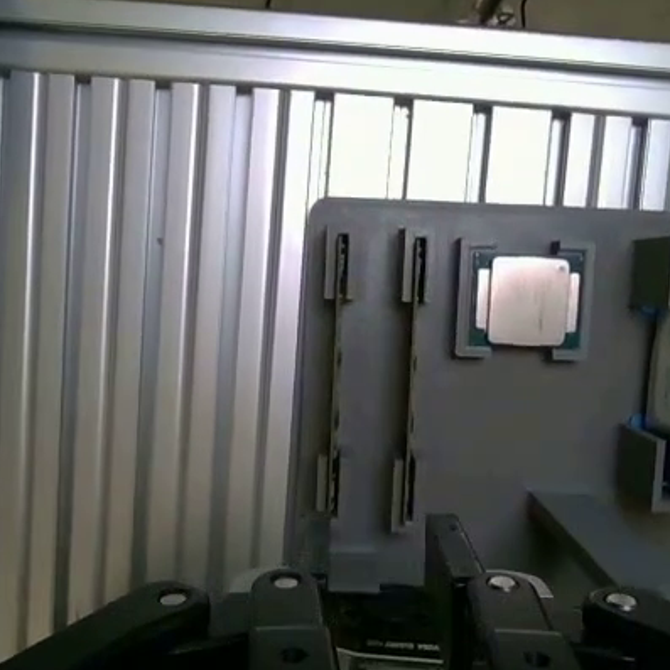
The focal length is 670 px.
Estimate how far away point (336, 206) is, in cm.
32.8
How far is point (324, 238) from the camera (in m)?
0.33
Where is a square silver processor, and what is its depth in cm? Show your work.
Pixel: (529, 297)
Endpoints: (478, 301), (576, 301)
Size in pixels = 576 - 478 = 98 px
True size ≈ 4.7 cm
Distance = focal length × true size / size in pixels = 670 × 4.7 / 98 = 32.1 cm
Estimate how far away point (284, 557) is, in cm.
34.6
